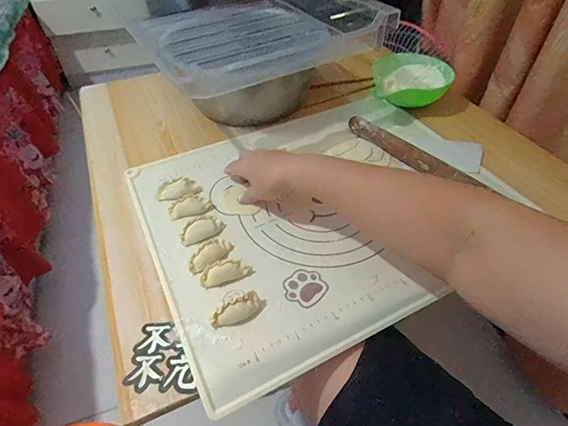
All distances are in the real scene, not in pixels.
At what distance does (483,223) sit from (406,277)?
155mm

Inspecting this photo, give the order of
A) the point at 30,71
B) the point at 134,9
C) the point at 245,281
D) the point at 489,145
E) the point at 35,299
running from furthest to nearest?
the point at 134,9
the point at 30,71
the point at 35,299
the point at 489,145
the point at 245,281

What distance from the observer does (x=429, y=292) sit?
0.430 m

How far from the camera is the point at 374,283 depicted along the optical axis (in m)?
0.440

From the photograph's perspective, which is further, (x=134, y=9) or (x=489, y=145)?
(x=134, y=9)

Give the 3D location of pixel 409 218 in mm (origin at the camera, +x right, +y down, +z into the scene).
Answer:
(117, 5, 345)

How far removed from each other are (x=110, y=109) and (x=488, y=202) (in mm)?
678

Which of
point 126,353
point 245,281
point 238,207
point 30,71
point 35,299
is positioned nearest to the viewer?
point 126,353

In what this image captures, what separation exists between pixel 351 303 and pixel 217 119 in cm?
42.4

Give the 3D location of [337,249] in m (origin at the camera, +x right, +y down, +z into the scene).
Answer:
(0.068, 0.046, 0.474)

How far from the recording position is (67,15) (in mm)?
1574

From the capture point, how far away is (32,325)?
840 millimetres

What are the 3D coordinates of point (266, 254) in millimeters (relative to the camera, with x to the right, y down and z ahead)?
(-22, 53, 470)

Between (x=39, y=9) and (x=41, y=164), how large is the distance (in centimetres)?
80.8

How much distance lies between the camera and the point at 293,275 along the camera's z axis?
17.59 inches

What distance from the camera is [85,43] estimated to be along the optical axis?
1.664 m

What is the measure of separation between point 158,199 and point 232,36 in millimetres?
363

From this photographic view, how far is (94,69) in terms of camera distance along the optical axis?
5.764 feet

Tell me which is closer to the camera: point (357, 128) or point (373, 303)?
point (373, 303)

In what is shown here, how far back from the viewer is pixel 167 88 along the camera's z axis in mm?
773

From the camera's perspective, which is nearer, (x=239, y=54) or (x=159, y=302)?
(x=159, y=302)

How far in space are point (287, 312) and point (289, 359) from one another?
5.0 cm

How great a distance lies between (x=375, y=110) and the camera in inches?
27.43
